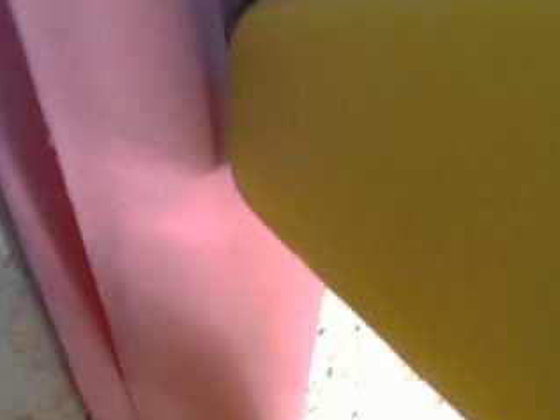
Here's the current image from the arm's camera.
Measure how far the large yellow padded block located at (518, 200) and the pink paper located at (156, 200) are from each other. Answer: 3.5 centimeters
How much farther from the camera is the point at (161, 207) than the large yellow padded block located at (518, 200)? Answer: 2.7 centimeters
Of the point at (248, 216) and the point at (539, 126), which sits deeper in the scene? Answer: The point at (248, 216)
